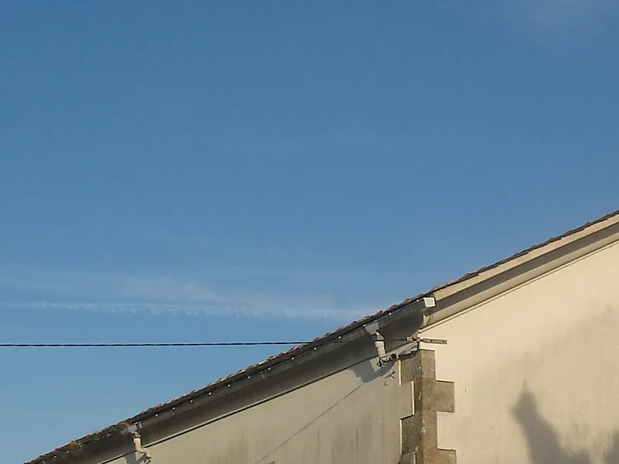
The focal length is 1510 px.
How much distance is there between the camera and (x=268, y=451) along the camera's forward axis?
16297mm

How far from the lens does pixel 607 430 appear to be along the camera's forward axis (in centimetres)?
1462

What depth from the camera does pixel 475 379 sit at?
1416cm

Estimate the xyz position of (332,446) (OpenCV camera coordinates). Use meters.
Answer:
(0.23, 2.16, 15.16)

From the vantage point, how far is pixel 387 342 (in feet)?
47.1

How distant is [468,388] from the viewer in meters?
14.1

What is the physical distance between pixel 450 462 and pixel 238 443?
3798mm

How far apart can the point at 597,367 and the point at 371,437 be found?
7.74ft

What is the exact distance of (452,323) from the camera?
1415cm

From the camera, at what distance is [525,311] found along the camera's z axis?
14564mm

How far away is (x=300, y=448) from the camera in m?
15.7

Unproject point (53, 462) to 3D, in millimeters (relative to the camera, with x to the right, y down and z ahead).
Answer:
(-3656, 3291, 21664)

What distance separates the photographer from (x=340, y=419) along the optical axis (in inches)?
594

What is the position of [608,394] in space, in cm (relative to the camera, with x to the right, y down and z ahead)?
(296, 161, 1474)
